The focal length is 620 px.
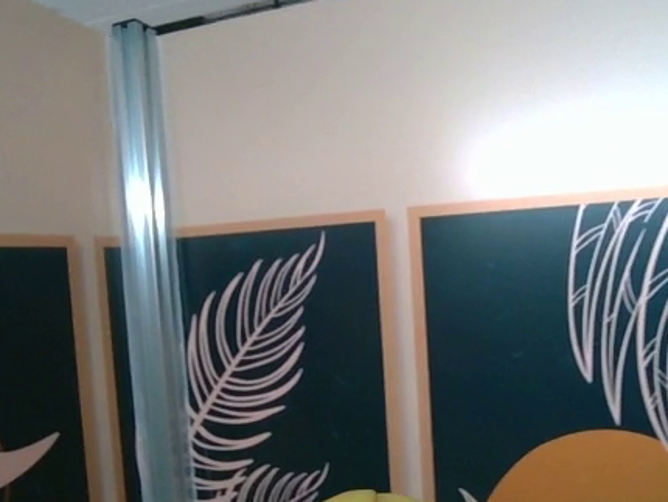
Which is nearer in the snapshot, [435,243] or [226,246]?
[435,243]

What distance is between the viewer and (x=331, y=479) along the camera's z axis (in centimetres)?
57.9

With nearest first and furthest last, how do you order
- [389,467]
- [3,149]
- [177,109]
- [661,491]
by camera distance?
[661,491]
[3,149]
[389,467]
[177,109]

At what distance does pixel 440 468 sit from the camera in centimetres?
53.9

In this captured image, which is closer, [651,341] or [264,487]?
[651,341]

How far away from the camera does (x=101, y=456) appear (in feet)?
1.875

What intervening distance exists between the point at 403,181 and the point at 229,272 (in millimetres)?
198

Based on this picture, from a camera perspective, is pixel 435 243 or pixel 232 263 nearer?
pixel 435 243

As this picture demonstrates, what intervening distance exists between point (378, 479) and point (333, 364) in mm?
116

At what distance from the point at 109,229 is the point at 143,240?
0.033 metres

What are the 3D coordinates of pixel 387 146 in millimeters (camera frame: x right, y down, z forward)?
(48, -92, 555)

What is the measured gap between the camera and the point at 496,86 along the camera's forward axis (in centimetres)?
51.9

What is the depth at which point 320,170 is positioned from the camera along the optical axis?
58.0cm

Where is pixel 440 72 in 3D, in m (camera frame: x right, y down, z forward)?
(0.092, -0.153, 0.537)

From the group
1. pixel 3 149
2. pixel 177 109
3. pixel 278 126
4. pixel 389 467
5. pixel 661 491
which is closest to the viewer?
pixel 661 491

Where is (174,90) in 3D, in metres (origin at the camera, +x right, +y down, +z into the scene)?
(-0.159, -0.160, 0.639)

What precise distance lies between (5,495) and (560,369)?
1.504ft

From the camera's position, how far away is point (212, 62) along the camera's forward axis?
0.622m

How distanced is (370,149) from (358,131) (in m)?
0.021

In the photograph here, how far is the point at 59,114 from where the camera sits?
0.564 m

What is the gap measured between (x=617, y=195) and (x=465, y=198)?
122 mm

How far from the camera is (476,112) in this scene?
0.526 m

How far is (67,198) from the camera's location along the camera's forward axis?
22.12 inches
